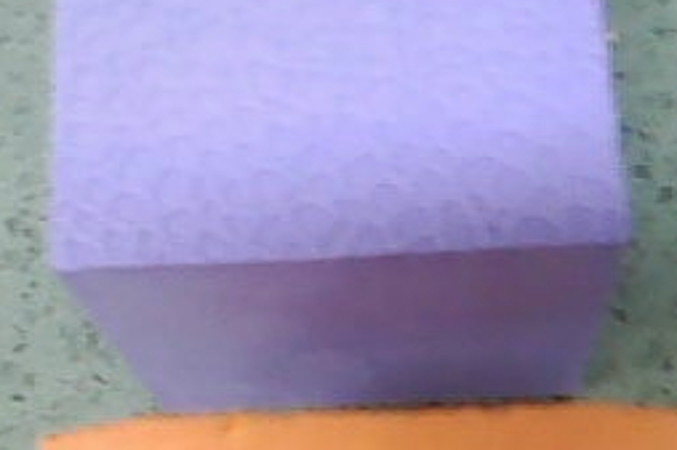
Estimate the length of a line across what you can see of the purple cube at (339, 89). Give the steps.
Physical span ≈ 5.9 cm
Edge pixels: (54, 105), (607, 75)
Apparent span = √((607 - 54)² + (105 - 75)²) = 554 px
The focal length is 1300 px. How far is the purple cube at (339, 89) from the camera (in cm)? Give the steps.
Depth = focal length × physical span / apparent span = 1300 × 5.9 / 554 = 13.8 cm
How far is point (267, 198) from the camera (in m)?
0.14
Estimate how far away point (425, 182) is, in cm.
13.6
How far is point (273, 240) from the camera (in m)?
0.13
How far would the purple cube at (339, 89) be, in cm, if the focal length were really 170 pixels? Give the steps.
Depth = focal length × physical span / apparent span = 170 × 5.9 / 554 = 1.8 cm
